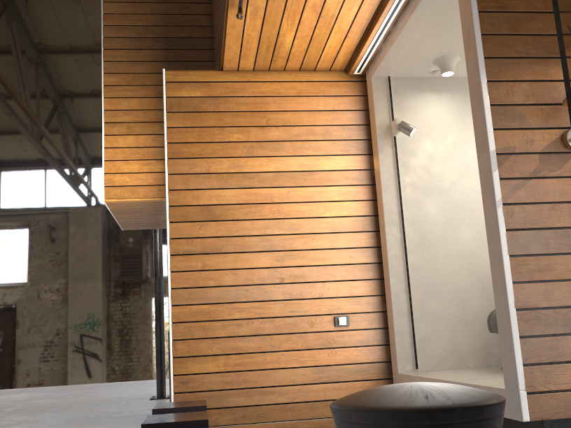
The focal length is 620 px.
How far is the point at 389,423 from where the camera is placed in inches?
33.9

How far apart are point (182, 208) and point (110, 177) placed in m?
1.51

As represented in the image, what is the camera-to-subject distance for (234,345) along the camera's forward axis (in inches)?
191

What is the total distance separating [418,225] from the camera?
5.08m

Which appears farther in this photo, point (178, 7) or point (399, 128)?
point (178, 7)

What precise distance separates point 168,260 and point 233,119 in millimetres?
1302

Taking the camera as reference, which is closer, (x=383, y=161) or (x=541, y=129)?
(x=541, y=129)

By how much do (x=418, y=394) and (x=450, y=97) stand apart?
479 centimetres

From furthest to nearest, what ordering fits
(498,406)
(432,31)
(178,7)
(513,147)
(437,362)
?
(178,7), (437,362), (432,31), (513,147), (498,406)

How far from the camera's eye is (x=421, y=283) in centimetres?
498

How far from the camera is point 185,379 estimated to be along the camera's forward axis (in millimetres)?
4751

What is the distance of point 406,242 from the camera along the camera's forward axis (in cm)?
503

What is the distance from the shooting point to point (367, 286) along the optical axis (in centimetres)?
510

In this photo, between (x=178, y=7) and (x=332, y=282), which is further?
(x=178, y=7)

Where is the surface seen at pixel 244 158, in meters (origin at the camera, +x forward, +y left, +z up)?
(5.18, 0.34, 0.46)

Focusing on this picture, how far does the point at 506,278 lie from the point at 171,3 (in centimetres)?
499

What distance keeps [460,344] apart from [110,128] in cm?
394

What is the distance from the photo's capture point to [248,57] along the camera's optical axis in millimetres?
5103

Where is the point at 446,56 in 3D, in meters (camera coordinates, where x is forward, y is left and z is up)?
(4.97, -1.27, 1.25)

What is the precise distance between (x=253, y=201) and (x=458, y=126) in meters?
1.86

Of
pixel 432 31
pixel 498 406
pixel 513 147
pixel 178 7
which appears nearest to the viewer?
pixel 498 406

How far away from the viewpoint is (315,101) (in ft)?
17.6

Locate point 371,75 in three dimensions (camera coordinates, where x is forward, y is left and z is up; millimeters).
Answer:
(5297, -727, 1172)
